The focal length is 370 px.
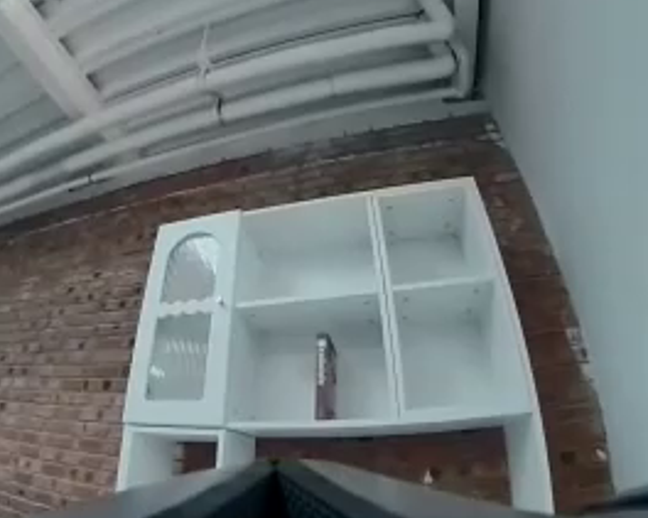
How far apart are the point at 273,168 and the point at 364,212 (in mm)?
688

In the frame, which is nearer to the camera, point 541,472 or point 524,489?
point 541,472

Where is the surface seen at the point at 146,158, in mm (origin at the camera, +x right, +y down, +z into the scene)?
(-878, -518, 1693)

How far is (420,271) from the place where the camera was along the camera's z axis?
3.868 ft

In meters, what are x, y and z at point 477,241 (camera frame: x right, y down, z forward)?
(0.419, -0.048, 0.998)

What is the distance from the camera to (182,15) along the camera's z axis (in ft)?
4.758

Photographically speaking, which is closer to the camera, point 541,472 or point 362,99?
point 541,472

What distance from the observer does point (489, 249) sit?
92.2 centimetres

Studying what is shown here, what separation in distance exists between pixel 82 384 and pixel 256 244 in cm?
94.1

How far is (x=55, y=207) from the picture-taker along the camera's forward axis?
192.2cm

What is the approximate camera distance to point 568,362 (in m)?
1.011

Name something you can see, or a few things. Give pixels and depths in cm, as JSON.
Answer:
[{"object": "dark book", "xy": [320, 376], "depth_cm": 90.9}]

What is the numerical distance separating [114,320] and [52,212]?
42.56 inches

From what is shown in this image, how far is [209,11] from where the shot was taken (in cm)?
145.1

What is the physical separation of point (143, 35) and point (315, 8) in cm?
81.4

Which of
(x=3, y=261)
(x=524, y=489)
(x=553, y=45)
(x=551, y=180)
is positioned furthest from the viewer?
(x=3, y=261)

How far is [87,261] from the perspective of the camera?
5.284ft

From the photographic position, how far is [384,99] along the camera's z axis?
150.8cm
